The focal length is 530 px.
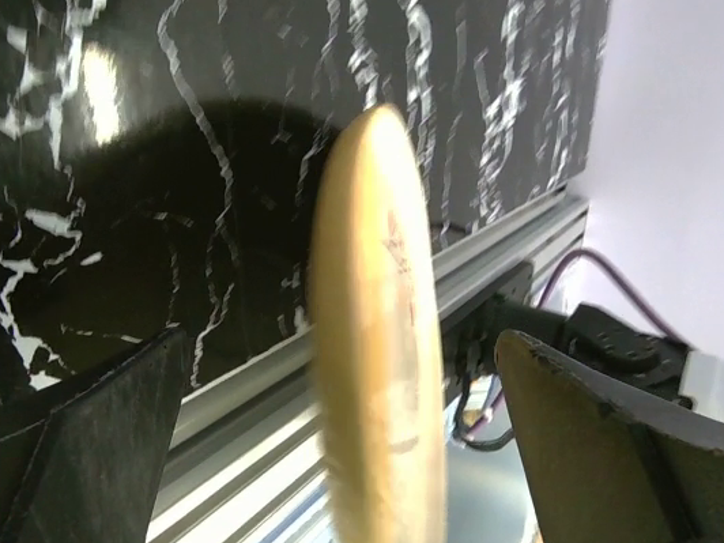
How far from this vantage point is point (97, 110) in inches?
6.00

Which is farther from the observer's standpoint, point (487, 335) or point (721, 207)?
point (721, 207)

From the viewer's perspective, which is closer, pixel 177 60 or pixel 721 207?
pixel 177 60

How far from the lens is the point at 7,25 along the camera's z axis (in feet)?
0.426

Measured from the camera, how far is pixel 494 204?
1.359 feet

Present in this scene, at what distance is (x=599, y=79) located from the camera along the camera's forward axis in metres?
0.581

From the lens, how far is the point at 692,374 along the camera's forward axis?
327 mm

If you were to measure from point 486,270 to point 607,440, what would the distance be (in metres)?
0.363

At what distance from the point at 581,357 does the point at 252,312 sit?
0.796 feet

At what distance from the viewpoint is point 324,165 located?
23.9 centimetres

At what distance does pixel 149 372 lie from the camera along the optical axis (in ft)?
0.390

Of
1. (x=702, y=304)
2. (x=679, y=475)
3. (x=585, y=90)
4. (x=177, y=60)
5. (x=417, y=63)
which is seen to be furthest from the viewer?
(x=702, y=304)

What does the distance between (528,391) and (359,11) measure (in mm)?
188

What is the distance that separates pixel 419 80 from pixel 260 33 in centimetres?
11.9

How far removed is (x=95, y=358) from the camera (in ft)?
0.554

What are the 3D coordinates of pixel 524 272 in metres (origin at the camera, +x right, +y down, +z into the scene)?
(0.147, 0.001, 0.485)

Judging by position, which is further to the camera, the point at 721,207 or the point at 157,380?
the point at 721,207

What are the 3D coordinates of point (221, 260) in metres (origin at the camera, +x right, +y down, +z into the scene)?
(-0.054, -0.004, 0.203)

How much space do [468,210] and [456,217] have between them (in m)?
0.019

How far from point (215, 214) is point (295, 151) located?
4.8 cm

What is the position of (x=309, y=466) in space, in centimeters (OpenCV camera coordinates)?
(-2.8, 10.4, 28.2)

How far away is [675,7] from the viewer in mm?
534

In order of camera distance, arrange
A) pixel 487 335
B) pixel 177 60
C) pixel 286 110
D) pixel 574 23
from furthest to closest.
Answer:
pixel 574 23
pixel 487 335
pixel 286 110
pixel 177 60
